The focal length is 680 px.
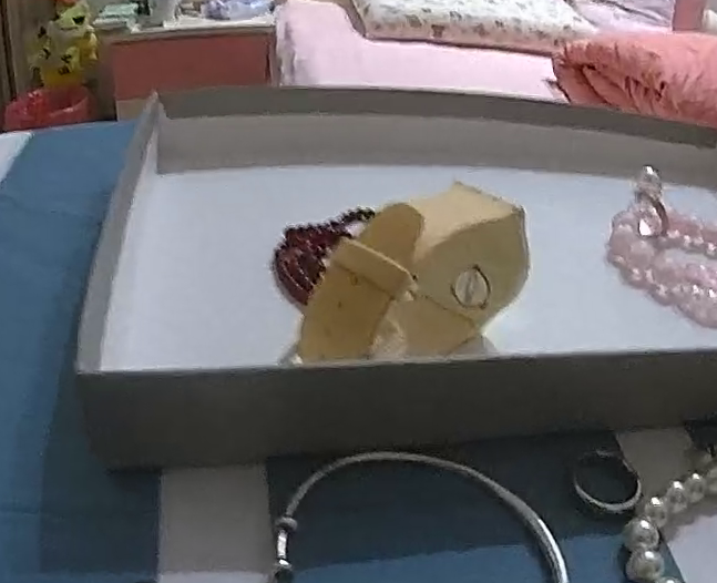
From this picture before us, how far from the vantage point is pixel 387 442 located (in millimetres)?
175

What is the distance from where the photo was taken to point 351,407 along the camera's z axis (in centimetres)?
16.4

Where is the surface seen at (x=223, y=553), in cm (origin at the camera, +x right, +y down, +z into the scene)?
(-3.2, 6.0, 14.9)

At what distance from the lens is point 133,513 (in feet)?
0.514

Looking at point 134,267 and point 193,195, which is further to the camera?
point 193,195

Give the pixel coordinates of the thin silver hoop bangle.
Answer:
(423,578)

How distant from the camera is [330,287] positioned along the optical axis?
17.4 centimetres

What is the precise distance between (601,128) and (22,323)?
301 millimetres

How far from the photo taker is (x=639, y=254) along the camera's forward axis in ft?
0.869

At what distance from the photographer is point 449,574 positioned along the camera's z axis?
0.148 metres

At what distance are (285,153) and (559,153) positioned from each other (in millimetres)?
143

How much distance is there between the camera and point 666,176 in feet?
1.180

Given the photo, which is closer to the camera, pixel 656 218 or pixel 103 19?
pixel 656 218

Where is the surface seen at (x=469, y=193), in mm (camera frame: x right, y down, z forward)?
(33, -31, 206)

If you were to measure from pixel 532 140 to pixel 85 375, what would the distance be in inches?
10.68

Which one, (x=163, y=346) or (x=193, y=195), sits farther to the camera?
(x=193, y=195)

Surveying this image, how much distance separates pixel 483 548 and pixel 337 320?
6.7 cm

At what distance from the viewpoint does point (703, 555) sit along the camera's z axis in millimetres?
155
